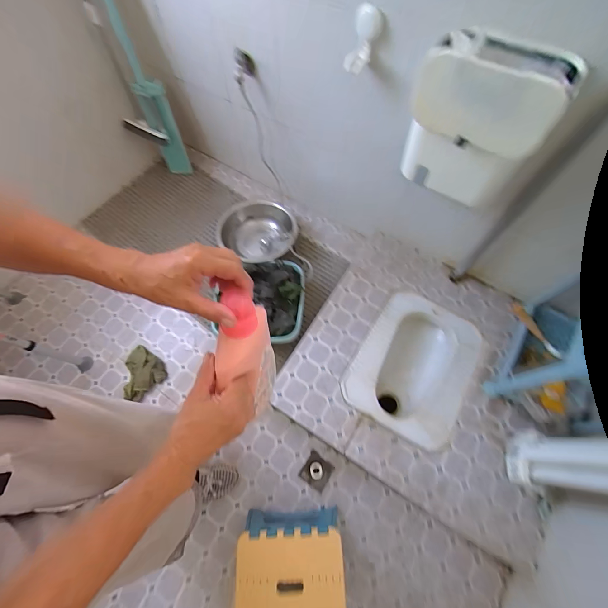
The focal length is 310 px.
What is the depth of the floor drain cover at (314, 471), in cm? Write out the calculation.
Edge pixels: (325, 459), (308, 485)
True span ≈ 10.2 cm
Span in the image = √((325 − 308)² + (485 − 459)²) = 31 px
Depth = focal length × true span ÷ span in the image = 310 × 10.2 ÷ 31 = 102.0 cm
